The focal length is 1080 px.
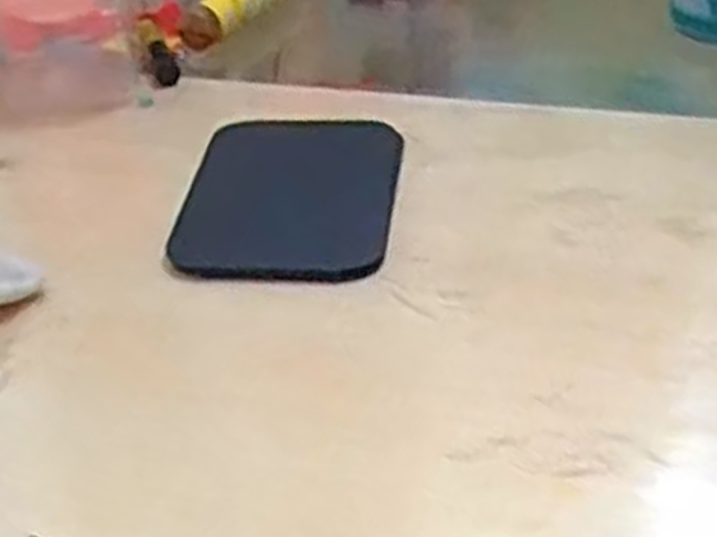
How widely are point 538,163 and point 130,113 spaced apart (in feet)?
0.89

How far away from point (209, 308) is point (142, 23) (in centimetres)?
32.6

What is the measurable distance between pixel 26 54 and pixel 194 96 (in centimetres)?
14.8

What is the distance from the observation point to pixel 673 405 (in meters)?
0.44

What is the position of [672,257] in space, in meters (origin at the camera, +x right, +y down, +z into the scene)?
(0.151, -0.005, 0.528)

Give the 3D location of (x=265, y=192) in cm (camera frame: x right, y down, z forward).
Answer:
(-5.1, -4.2, 58.7)

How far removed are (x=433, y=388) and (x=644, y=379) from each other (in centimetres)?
8.8

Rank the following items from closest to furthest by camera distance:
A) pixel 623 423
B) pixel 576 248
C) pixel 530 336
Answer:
1. pixel 623 423
2. pixel 530 336
3. pixel 576 248

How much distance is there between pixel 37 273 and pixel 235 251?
0.10 m

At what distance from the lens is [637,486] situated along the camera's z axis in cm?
41.1

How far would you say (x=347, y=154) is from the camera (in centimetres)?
62.1

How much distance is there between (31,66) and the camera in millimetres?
784

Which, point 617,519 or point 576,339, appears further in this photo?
point 576,339

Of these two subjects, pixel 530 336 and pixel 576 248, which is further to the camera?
pixel 576 248

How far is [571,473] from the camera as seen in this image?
1.362 ft

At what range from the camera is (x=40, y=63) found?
788 millimetres

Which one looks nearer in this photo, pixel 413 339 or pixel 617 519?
pixel 617 519

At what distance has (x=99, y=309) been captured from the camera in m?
0.52

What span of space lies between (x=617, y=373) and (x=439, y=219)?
14.5 cm

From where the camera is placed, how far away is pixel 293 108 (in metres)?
0.69

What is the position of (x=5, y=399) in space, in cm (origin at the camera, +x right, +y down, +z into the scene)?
(-15.4, 5.7, 46.5)

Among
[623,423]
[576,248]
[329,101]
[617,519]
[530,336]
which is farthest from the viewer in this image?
[329,101]

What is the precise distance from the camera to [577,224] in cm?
56.2
